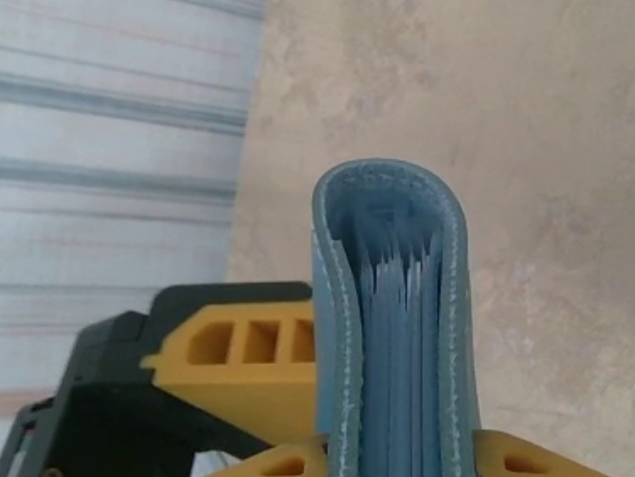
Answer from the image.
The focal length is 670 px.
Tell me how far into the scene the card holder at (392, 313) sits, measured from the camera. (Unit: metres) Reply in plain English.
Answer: The card holder at (392, 313) sits about 0.080 m away.
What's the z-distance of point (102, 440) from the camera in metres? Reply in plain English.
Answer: Its depth is about 0.164 m.
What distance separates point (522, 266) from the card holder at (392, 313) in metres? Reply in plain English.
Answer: Just about 0.236 m.
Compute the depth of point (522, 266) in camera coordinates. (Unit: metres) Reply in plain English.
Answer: It's 0.300 m away.
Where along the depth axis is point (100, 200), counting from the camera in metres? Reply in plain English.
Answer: About 0.658 m.
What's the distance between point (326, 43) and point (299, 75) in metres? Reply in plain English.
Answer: approx 0.047 m
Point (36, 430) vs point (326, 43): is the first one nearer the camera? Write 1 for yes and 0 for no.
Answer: 1
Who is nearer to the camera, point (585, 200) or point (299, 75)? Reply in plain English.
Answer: point (585, 200)
